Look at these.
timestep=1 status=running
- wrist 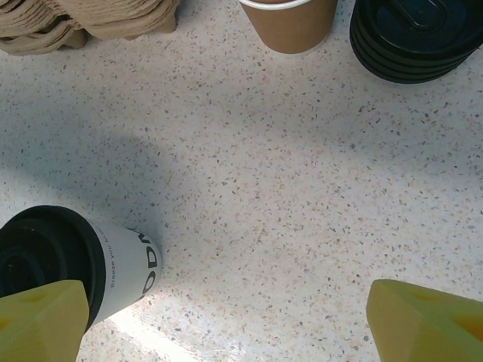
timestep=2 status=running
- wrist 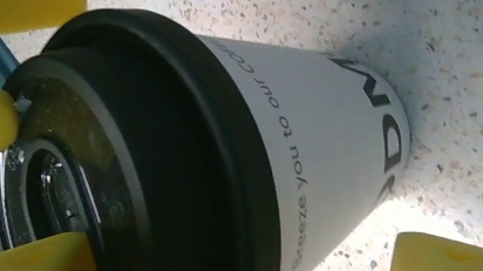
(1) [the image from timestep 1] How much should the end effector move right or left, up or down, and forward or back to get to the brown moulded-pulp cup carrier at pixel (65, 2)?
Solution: The fingertips need to go 12.6 cm to the left, 7.7 cm up and 22.9 cm forward.
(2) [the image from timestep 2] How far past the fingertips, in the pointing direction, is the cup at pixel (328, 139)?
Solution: The cup at pixel (328, 139) is 2.7 cm ahead.
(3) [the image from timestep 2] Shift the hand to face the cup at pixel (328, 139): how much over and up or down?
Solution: 2.1 cm to the right and 1.1 cm up in the end effector's frame.
